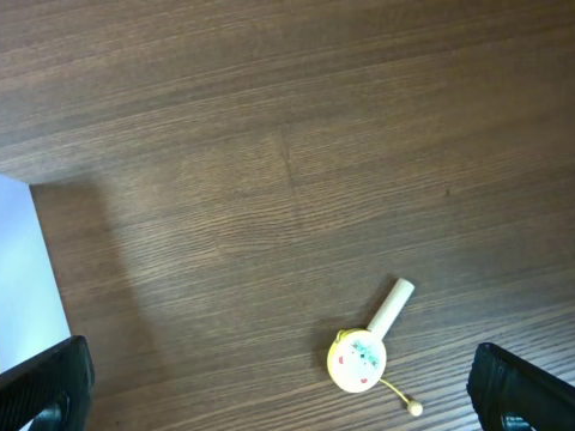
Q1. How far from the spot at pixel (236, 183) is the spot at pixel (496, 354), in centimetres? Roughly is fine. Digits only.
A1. 28

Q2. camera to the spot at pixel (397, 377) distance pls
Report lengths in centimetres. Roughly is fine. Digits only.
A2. 33

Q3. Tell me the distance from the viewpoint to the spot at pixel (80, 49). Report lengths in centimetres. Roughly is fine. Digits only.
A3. 37

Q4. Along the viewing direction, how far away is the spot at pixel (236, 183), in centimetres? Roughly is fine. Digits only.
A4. 35

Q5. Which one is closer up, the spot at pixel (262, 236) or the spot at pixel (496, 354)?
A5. spot at pixel (496, 354)

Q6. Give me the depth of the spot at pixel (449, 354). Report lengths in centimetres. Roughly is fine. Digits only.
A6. 33

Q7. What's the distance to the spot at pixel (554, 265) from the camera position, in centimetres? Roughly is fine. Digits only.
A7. 34

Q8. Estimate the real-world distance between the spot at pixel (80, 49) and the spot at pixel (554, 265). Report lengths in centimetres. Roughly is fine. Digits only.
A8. 48

